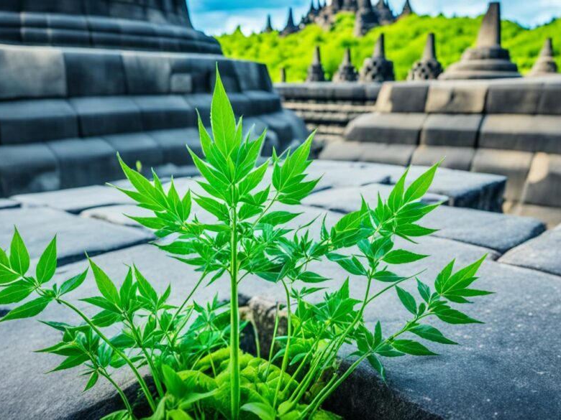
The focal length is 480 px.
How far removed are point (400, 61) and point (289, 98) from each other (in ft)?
37.3

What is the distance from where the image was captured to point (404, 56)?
1815 centimetres

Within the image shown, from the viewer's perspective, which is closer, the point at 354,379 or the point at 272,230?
the point at 272,230

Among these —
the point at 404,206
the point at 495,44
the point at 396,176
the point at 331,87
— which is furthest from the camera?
the point at 331,87

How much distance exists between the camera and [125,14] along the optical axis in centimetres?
473

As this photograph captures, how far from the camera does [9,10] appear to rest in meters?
4.00

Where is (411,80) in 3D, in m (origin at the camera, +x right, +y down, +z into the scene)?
(2.54, -2.53, 9.33)

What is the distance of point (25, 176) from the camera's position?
2.75 m

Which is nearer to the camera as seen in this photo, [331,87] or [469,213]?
[469,213]

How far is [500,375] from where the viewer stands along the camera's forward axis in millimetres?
763

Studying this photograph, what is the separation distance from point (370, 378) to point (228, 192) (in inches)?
16.6

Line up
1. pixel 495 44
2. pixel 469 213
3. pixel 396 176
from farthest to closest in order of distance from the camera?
pixel 495 44 → pixel 396 176 → pixel 469 213

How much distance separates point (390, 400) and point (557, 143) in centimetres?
282

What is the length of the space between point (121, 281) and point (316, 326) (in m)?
0.70

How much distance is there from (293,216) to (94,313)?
658mm

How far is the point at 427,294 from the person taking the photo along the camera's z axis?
1.94ft

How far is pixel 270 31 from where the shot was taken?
28.0 meters

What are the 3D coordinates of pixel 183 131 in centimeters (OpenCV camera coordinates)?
(-75, -60, 368)

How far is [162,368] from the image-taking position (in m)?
0.44

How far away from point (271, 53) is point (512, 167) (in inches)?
813

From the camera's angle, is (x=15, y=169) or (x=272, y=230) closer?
(x=272, y=230)

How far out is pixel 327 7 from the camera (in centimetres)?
4050

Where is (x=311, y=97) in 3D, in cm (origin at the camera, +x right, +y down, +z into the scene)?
(51, -186, 789)
